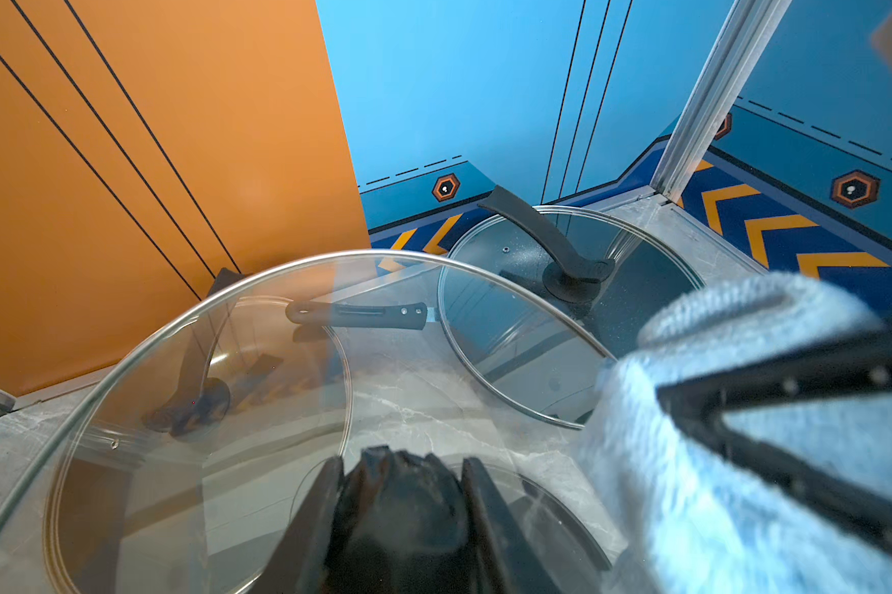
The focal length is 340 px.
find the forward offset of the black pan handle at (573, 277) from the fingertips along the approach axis Still 27.0 cm.
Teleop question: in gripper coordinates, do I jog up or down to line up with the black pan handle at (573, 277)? The gripper should go down.
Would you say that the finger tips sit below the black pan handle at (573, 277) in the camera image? Yes.
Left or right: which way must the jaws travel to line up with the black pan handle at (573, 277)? For the black pan handle at (573, 277), it's right.
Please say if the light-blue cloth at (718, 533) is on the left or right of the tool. I'd say right.
